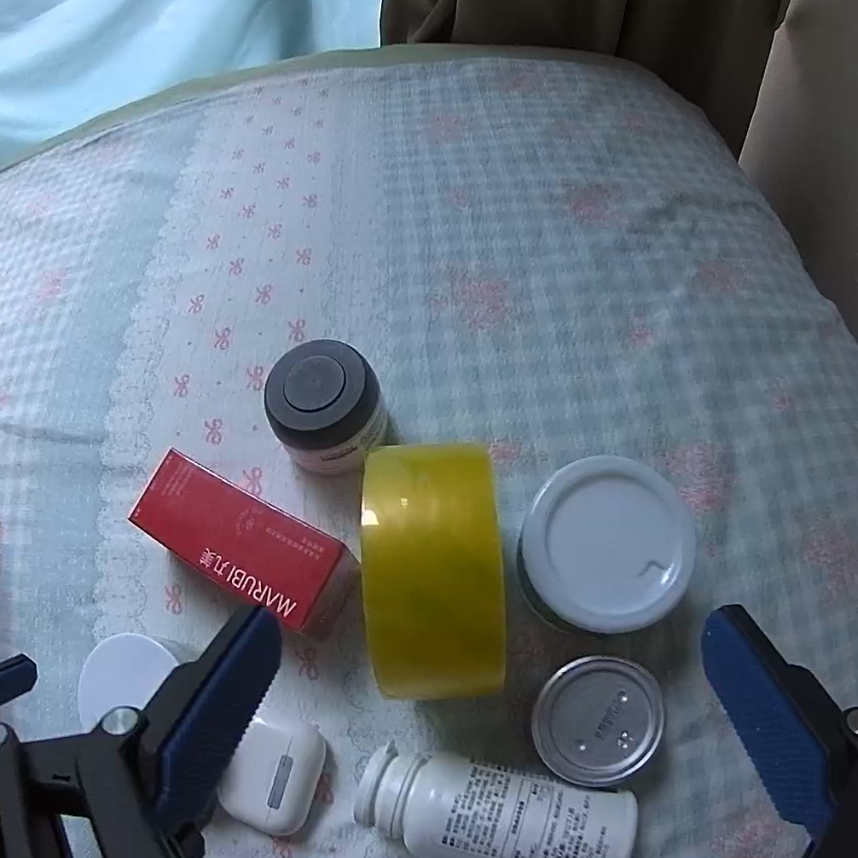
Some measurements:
What's the physical length of the yellow tape roll located at 427,530?
=> 8.5 cm
What does the yellow tape roll located at 427,530 measure across?
=> 4.2 cm
Is it the yellow tape roll located at 427,530 or the bedsheet located at 555,268 that's farther from the camera?
=> The bedsheet
